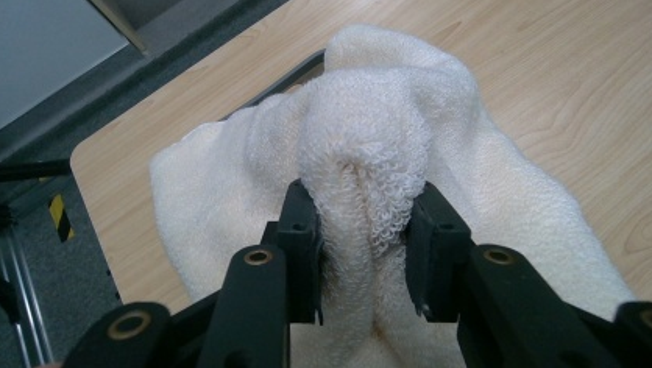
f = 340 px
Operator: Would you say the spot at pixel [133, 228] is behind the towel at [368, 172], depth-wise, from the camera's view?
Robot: Yes
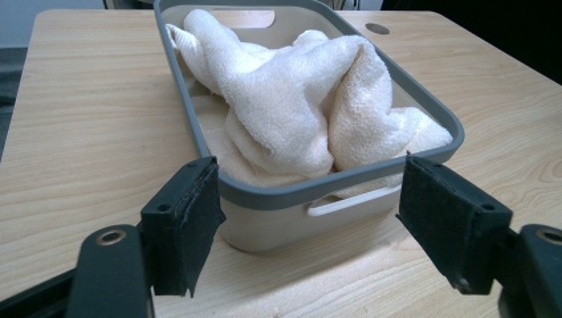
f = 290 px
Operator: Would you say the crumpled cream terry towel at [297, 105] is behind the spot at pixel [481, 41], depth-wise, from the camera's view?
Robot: No
